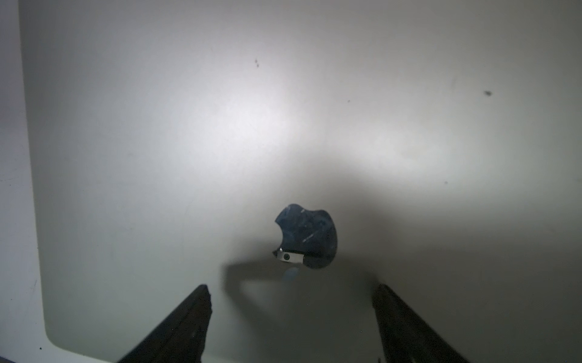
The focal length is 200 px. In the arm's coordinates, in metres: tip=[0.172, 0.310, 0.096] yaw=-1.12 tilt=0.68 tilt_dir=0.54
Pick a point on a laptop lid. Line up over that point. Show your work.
Laptop lid: pixel (220, 126)
Where the gripper would land: (295, 288)
Error right in the image ≈ -0.032 m
Error up in the image ≈ 0.070 m
Image right, in the arm's axes = (cos(yaw), sin(yaw)) = (cos(-1.12), sin(-1.12)) = (0.436, -0.900)
Image up, in the arm's axes = (-sin(yaw), cos(yaw)) = (0.900, 0.436)
Move = error right × image right + error up × image up = -0.032 × (0.436, -0.900) + 0.070 × (0.900, 0.436) = (0.049, 0.059) m
New position = tip + move = (0.172, 0.310) + (0.049, 0.059) = (0.221, 0.369) m
Distance to move = √(0.049² + 0.059²) = 0.077 m
Lined up before moving (within 0.02 m)? 0.077 ≥ 0.02, so no
